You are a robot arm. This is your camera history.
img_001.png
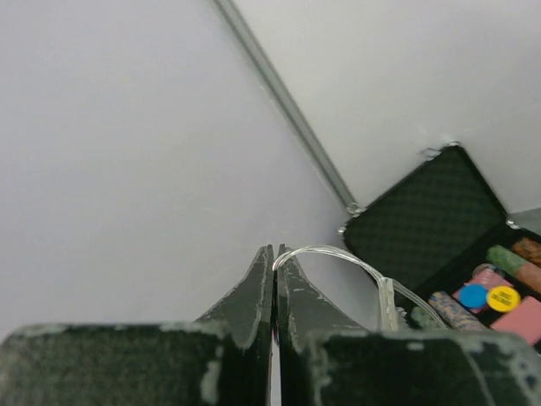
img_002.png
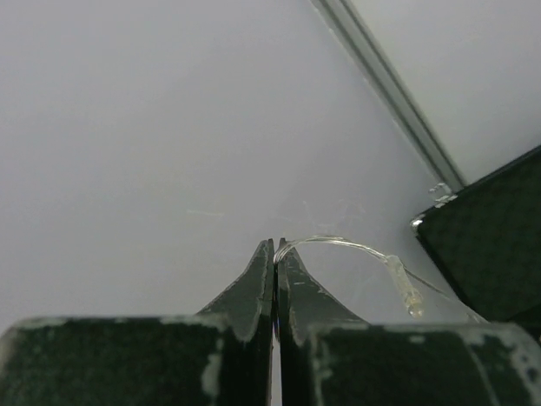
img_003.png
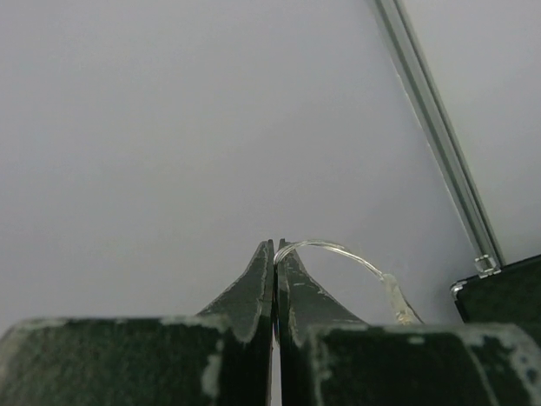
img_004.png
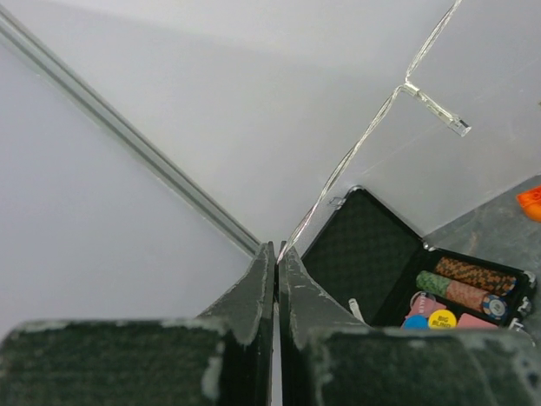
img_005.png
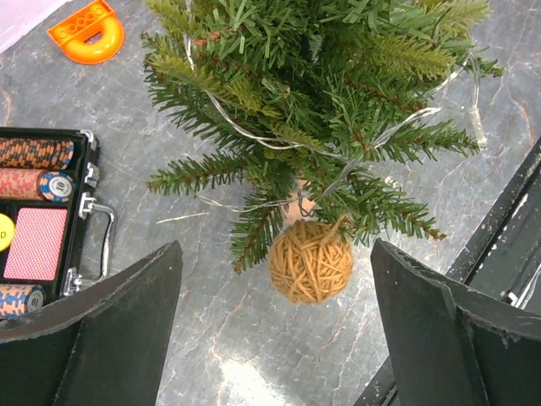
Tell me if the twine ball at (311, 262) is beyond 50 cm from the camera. no
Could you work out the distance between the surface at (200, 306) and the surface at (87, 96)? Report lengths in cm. 34.7 cm
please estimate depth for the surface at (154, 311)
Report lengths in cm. 11.6 cm
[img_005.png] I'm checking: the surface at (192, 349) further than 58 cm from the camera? no
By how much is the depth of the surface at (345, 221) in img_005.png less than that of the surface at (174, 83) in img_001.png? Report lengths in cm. 34.0 cm
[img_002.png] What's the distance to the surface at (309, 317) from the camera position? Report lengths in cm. 7.9 cm
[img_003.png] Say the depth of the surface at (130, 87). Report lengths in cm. 33.0 cm
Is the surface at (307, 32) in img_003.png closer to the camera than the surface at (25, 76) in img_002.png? no
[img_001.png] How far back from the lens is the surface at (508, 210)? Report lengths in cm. 79.9 cm
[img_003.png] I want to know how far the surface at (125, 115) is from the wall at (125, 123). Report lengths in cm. 0.7 cm
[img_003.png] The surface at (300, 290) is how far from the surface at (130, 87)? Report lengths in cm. 29.5 cm
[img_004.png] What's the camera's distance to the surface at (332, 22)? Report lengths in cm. 60.4 cm
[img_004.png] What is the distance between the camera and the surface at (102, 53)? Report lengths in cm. 61.6 cm
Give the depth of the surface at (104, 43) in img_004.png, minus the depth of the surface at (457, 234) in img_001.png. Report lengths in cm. -13.5 cm
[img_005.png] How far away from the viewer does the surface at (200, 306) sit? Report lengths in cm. 47.2 cm
